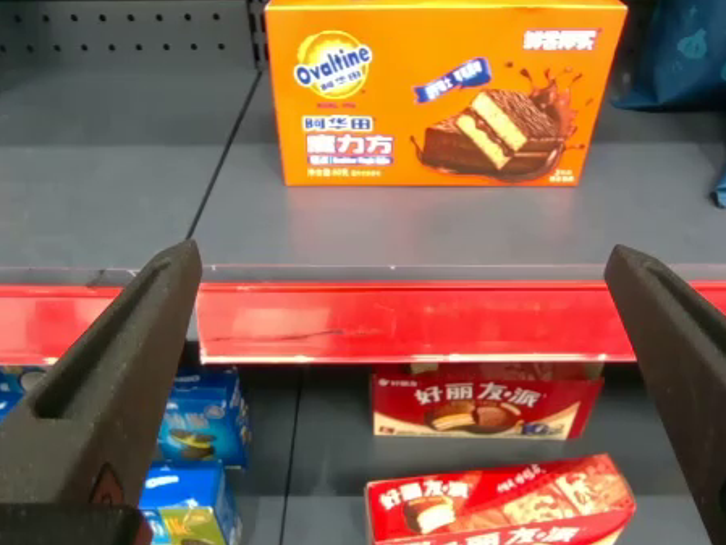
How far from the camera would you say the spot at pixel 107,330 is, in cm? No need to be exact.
Somewhere near 9 cm.
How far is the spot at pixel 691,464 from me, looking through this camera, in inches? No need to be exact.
Depth: 4 in.
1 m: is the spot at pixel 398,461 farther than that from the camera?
No.
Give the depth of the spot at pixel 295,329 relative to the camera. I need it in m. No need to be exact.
It's 0.26 m away.
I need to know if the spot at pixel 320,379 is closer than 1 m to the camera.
Yes.
